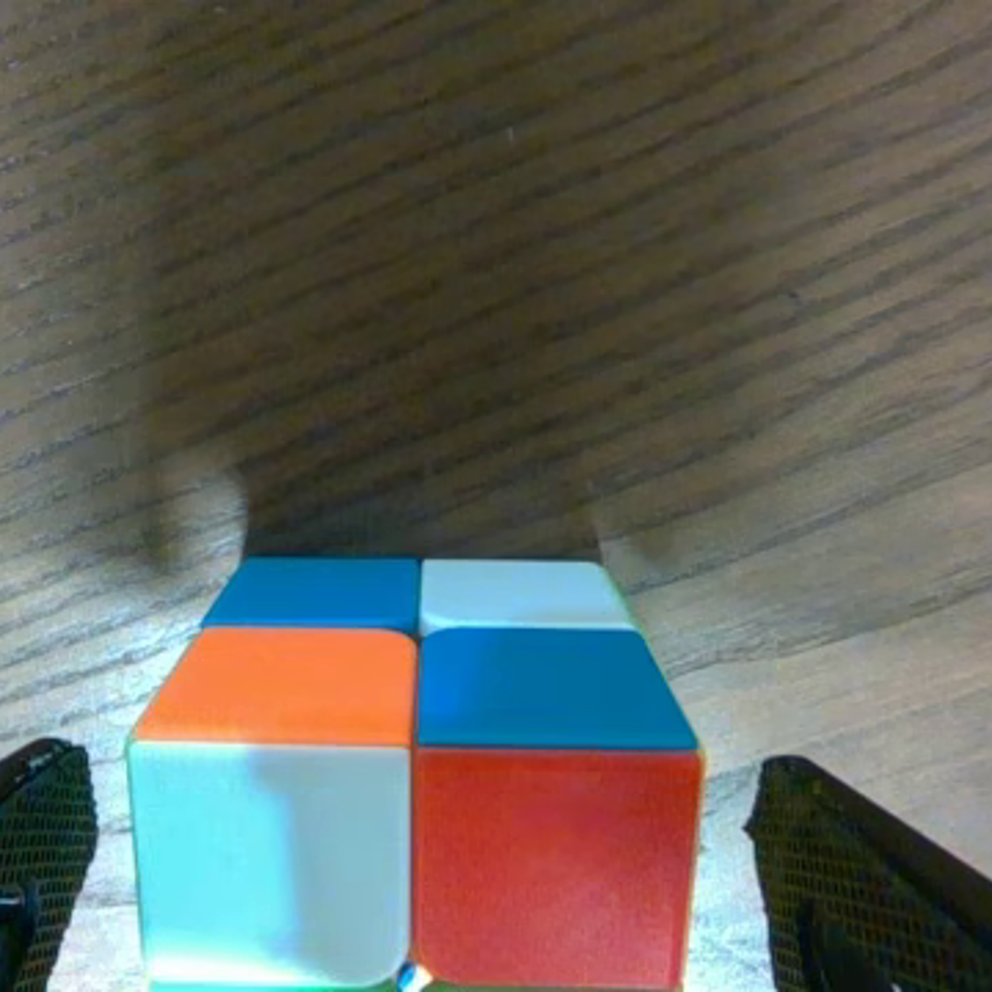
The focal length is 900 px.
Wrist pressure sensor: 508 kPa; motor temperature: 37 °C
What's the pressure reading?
The wrist pressure sensor reads 508 kPa.

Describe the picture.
A multicoloured 2x2 puzzle cube sits on a wood-grain surface between two dark, textured gripper fingers.

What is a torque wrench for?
A torque wrench tightens a bolt or nut to a set torque.

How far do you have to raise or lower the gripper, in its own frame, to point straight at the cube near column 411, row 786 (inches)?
0.7 in up

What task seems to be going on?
Grasping a puzzle cube

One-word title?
Cube

